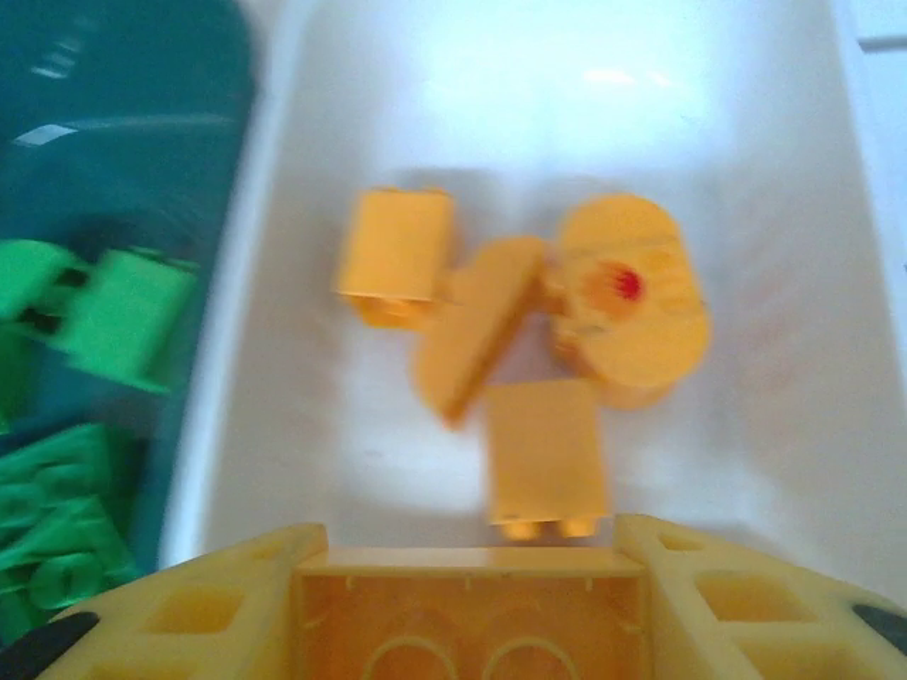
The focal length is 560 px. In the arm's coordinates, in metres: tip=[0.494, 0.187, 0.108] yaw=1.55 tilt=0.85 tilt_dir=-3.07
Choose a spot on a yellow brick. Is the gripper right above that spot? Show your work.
Yellow brick: pixel (468, 609)
Where the gripper would land: (465, 552)
Offset right in the image ≈ 0.002 m
Offset up in the image ≈ -0.008 m
Image right, in the arm's axes = (cos(yaw), sin(yaw)) = (cos(1.55), sin(1.55)) = (0.021, 1.000)
Image up, in the arm's axes = (-sin(yaw), cos(yaw)) = (-1.000, 0.021)
Move = offset right · image right + offset up · image up = 0.002 · (0.021, 1.000) + (-0.008) · (-1.000, 0.021) = (0.008, 0.002) m
Goal = tip + move = (0.494, 0.187) + (0.008, 0.002) = (0.502, 0.189) m
Length of the move = √(0.008² + 0.002²) = 0.008 m
Lined up (within 0.02 m)? 0.008 < 0.02, so yes
